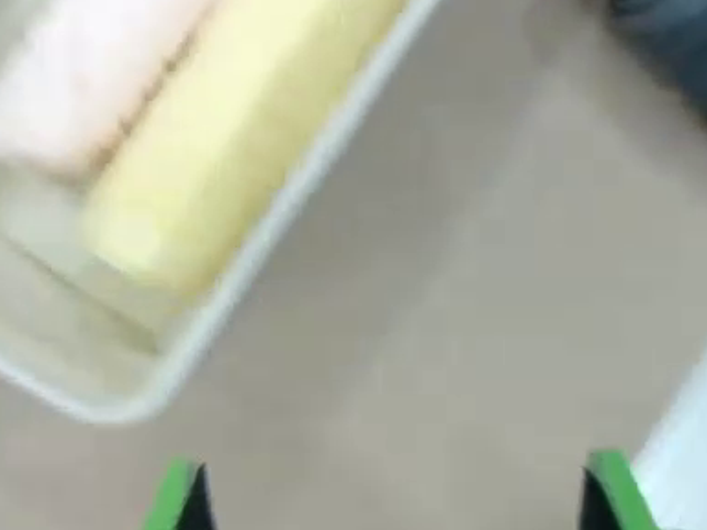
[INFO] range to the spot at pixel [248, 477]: 391 mm
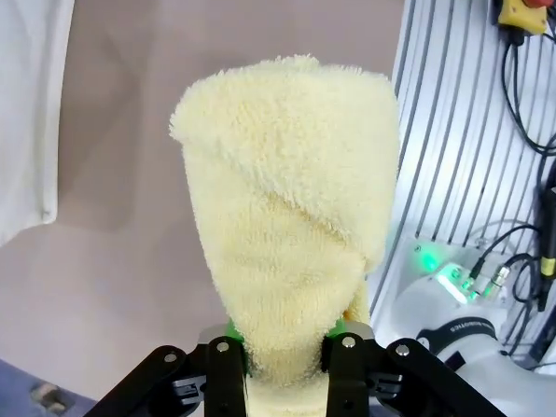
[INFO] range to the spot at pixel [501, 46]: 391 mm
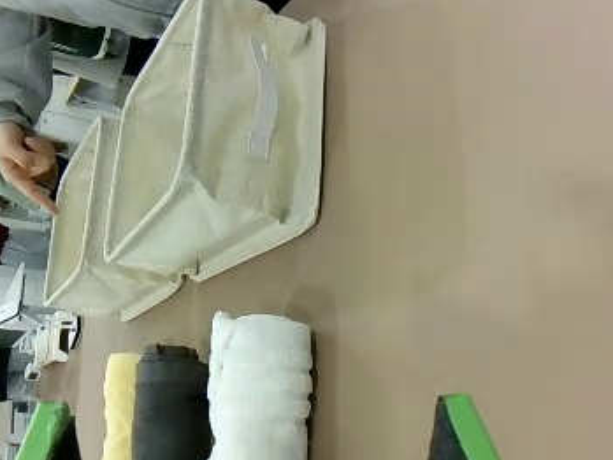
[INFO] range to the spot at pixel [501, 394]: 348 mm
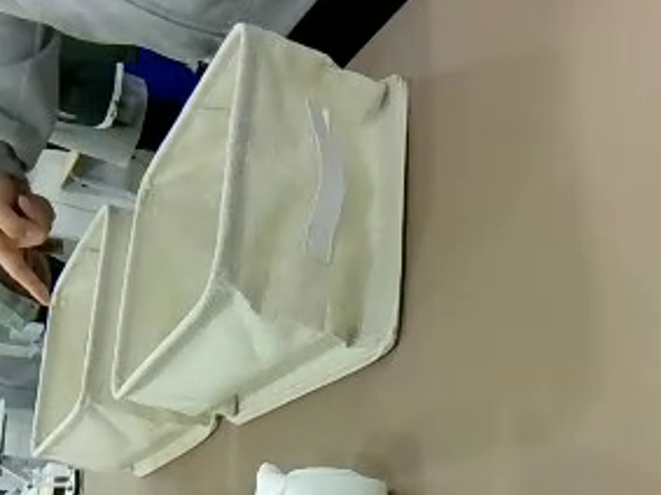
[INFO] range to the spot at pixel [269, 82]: 573 mm
